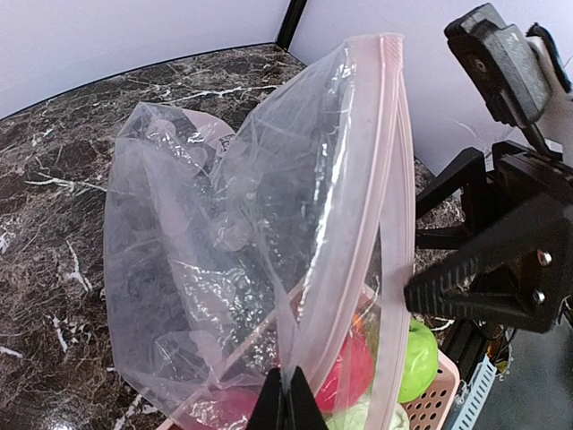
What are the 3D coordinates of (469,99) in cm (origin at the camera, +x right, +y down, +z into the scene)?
(39.7, -24.1, 52.3)

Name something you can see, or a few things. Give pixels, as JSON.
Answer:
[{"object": "pink zipper", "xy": [387, 161]}]

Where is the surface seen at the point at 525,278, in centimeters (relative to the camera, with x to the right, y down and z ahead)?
(11.3, 2.8, 10.7)

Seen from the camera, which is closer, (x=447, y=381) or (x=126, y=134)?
(x=447, y=381)

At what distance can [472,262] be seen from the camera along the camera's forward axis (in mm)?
105

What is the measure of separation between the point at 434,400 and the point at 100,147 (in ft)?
1.748

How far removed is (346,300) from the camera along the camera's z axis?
3.42 inches

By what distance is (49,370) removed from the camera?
0.723ft

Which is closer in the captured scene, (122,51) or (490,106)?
(490,106)

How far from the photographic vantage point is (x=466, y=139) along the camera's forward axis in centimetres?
56.7

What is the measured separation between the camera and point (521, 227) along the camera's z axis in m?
0.093

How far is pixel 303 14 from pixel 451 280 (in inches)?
32.30

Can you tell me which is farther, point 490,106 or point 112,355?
point 112,355

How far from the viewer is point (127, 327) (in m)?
0.273

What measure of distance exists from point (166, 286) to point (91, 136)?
0.273m

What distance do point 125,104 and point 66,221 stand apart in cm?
23.6

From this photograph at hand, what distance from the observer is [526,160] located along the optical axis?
12.2 cm

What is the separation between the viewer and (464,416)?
311 mm
